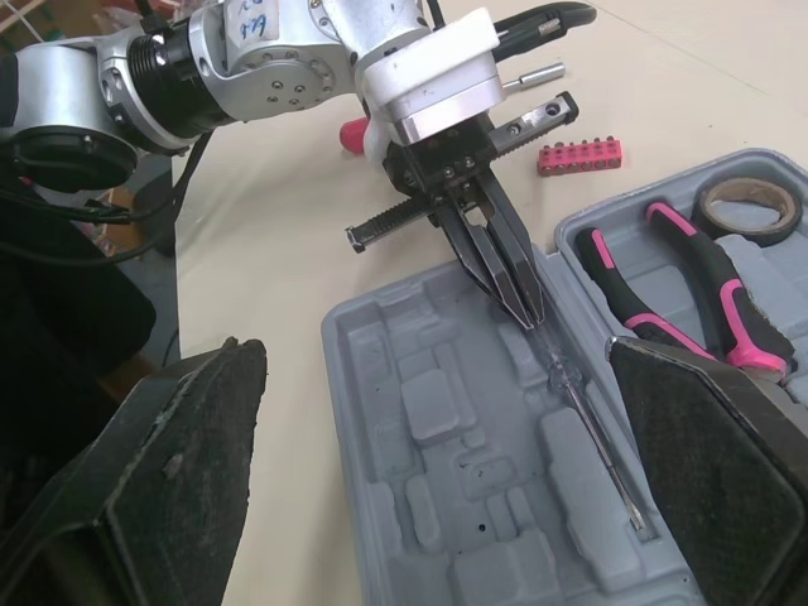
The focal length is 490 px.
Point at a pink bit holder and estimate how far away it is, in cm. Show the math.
Location: (580, 154)
Edges: (537, 161), (622, 151)
Span in pixels = sqrt((622 - 537)^2 + (161 - 151)^2) = 86 px
Real span ≈ 4.9 cm
Depth = focal length * real span / span in pixels = 490 * 4.9 / 86 = 27.9 cm
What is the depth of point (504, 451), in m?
0.197
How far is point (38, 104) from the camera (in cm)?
25.5
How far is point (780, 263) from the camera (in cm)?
21.7
